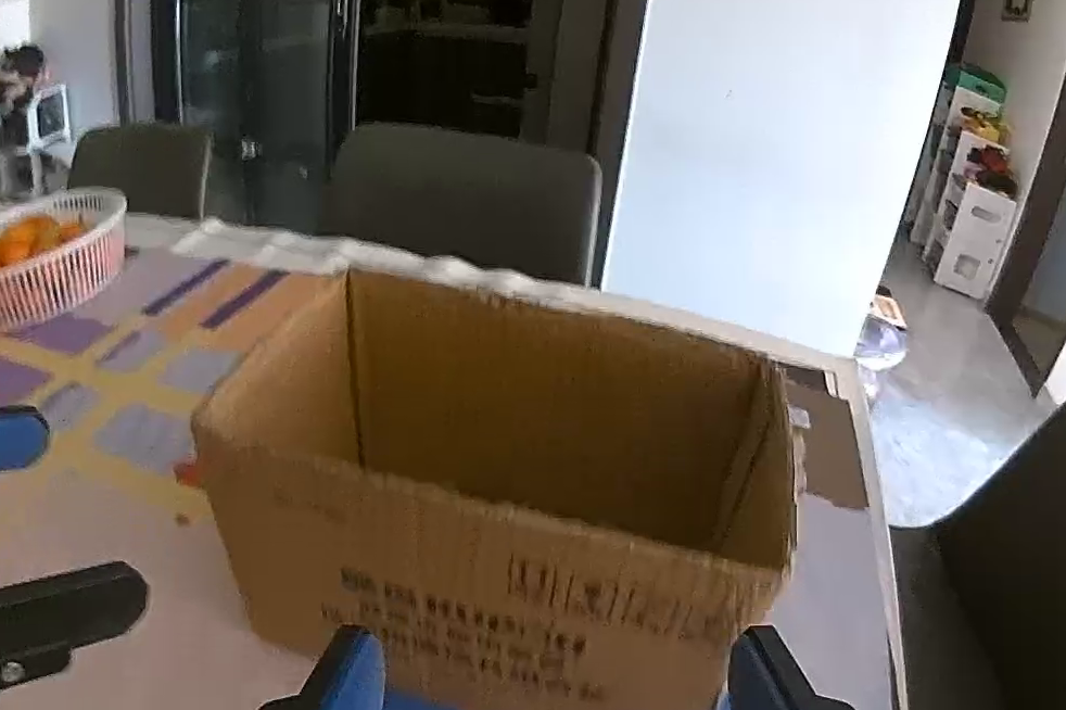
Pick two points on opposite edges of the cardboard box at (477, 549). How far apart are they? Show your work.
Real size: about 20.1 cm
Edge pixels: (440, 701), (537, 305)
Size in pixels = sqrt((537 - 440)^2 + (701 - 305)^2) = 408 px
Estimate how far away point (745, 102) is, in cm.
115.9
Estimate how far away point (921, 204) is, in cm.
335.3
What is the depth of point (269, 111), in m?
1.601
